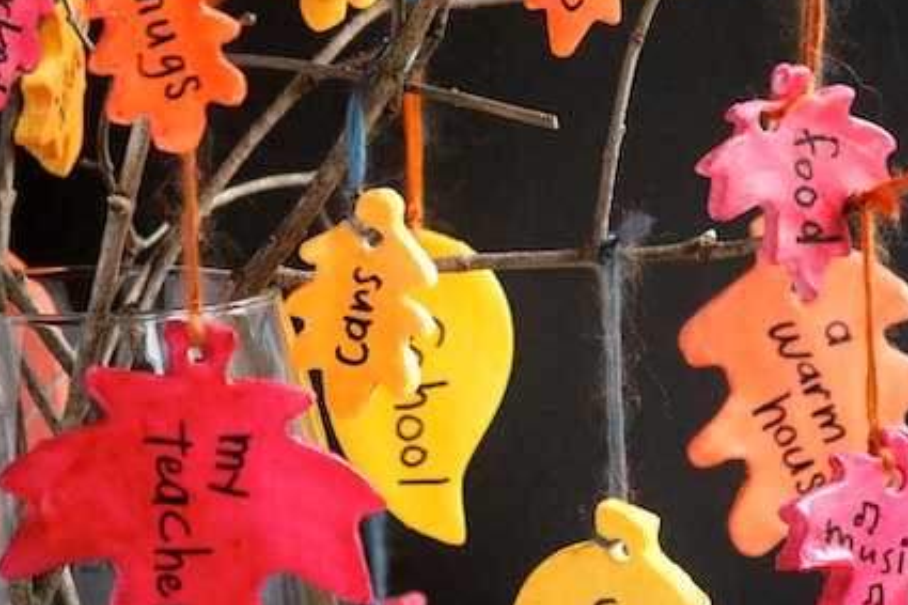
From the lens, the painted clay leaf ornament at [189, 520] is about 21 inches away.
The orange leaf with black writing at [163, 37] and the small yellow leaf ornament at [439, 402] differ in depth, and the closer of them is the orange leaf with black writing.
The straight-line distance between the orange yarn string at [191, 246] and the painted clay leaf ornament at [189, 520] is 2 inches.
